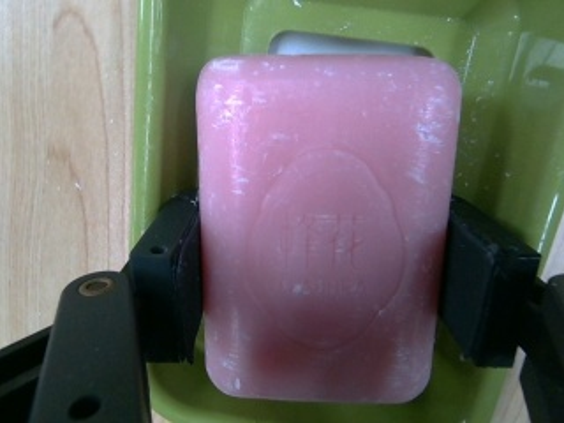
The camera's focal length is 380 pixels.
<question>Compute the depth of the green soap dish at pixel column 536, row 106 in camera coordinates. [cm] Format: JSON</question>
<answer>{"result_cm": 8.5}</answer>
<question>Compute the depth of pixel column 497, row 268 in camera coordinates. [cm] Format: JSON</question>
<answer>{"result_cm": 6.6}</answer>
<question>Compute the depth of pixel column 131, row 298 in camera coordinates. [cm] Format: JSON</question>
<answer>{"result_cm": 6.5}</answer>
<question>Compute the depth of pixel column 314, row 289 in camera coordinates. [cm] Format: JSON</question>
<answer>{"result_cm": 7.4}</answer>
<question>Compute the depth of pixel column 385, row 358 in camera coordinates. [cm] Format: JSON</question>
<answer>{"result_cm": 7.7}</answer>
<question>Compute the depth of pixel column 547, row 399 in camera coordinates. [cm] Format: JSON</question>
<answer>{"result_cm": 6.5}</answer>
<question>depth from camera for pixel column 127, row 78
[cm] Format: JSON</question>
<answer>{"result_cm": 11.5}</answer>
